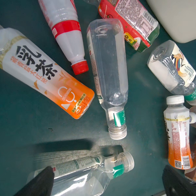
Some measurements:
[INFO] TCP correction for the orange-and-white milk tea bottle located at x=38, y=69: Left: 3.9in, up: 2.3in.
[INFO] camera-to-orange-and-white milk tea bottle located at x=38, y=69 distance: 6.3in.
